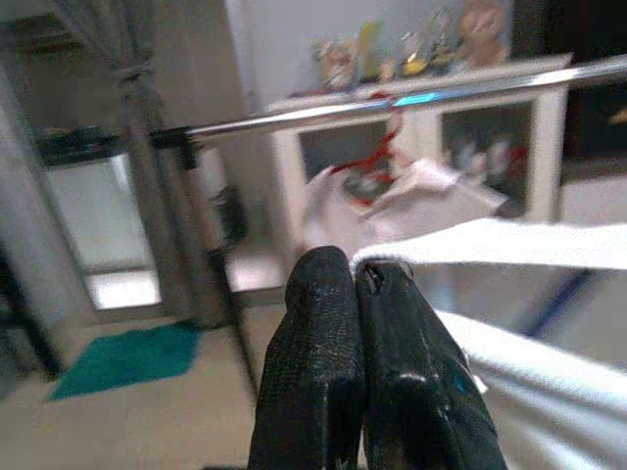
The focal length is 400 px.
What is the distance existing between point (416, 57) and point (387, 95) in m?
0.765

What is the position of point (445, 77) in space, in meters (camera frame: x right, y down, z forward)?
(0.294, -0.364, 0.930)

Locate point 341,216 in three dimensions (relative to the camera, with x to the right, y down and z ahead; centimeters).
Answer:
(3.5, -2.6, 62.8)

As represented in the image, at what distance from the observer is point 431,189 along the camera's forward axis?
0.480m

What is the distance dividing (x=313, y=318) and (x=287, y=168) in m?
0.951

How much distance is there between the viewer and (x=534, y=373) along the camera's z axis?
94 mm

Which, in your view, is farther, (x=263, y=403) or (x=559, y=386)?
(x=559, y=386)

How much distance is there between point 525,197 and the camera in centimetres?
104.5

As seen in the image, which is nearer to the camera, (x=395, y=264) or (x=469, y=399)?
(x=469, y=399)

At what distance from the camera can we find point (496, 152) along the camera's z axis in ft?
3.337

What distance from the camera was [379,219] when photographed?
563mm

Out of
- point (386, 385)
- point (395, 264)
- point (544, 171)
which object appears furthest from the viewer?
point (544, 171)

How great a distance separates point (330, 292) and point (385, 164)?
50.8 cm

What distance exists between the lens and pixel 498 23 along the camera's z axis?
109.6cm

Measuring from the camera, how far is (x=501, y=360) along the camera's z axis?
0.095 metres

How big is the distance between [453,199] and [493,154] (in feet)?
2.105

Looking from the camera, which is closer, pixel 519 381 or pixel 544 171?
pixel 519 381

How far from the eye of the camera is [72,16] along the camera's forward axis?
1116 millimetres

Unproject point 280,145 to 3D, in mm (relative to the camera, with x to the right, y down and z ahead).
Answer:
(-94, -216, 978)

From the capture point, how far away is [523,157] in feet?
3.334

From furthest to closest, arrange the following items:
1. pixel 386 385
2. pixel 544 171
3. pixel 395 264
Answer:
pixel 544 171 > pixel 395 264 > pixel 386 385

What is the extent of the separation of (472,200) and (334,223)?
0.804 ft
